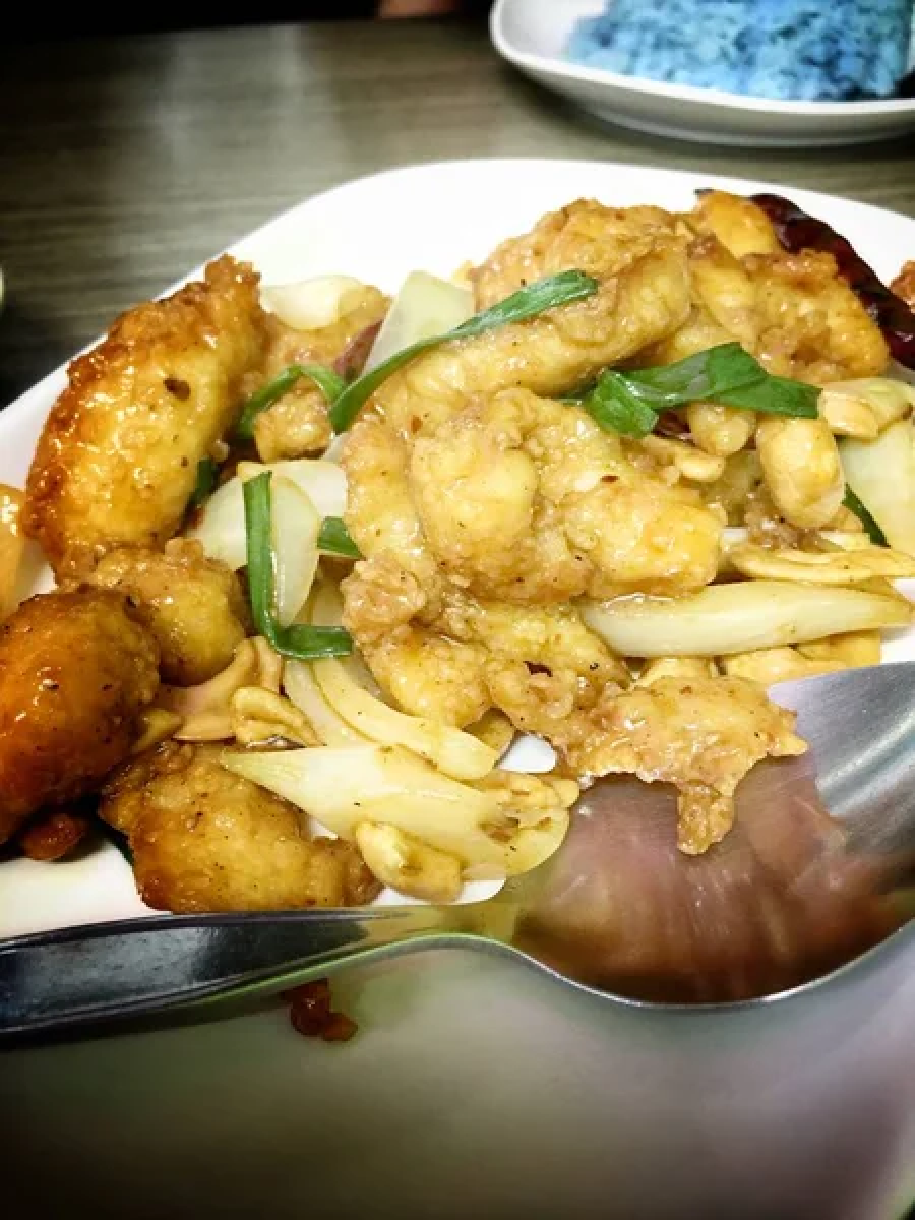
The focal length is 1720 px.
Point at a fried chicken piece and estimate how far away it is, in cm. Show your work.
Pixel: (143, 419)
Opposite edges: (49, 558), (245, 265)
Size in pixels = √((245 − 49)² + (558 − 265)²) = 353 px
Actual size ≈ 6.1 cm
Depth = focal length × actual size ÷ size in pixels = 1720 × 6.1 ÷ 353 = 29.7 cm
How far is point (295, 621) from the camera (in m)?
0.296
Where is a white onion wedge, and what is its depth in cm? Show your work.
Pixel: (405, 804)
Opposite edges: (222, 755), (556, 848)
Size in pixels = √((556 − 222)² + (848 − 755)²) = 347 px
Actual size ≈ 5.3 cm
Depth = focal length × actual size ÷ size in pixels = 1720 × 5.3 ÷ 347 = 26.3 cm
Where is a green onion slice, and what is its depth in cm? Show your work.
Pixel: (468, 330)
Opposite edges: (330, 411), (588, 275)
Size in pixels = √((588 − 330)² + (411 − 275)²) = 292 px
Actual size ≈ 4.8 cm
Depth = focal length × actual size ÷ size in pixels = 1720 × 4.8 ÷ 292 = 28.3 cm
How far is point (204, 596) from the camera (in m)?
0.285
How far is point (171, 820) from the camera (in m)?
0.261
